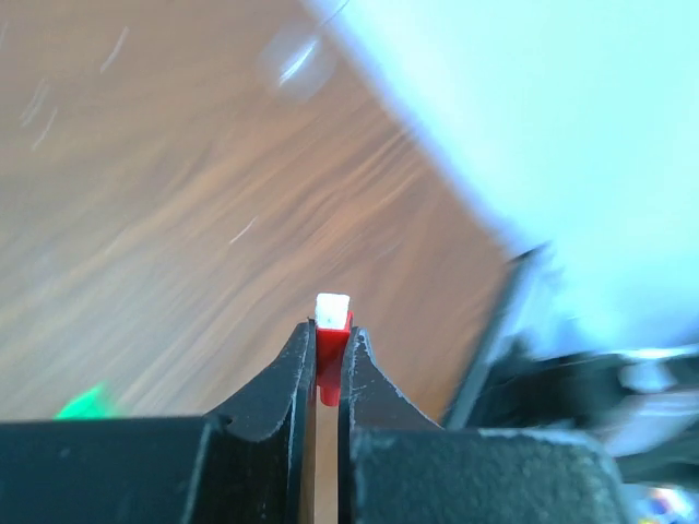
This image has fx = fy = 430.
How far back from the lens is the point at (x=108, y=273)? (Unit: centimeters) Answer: ~32.1 centimeters
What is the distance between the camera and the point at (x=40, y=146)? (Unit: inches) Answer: ~12.8 inches
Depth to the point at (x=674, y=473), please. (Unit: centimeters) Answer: ~21.3 centimeters
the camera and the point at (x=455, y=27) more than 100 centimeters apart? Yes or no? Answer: no
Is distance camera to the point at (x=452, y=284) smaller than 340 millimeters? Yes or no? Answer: no
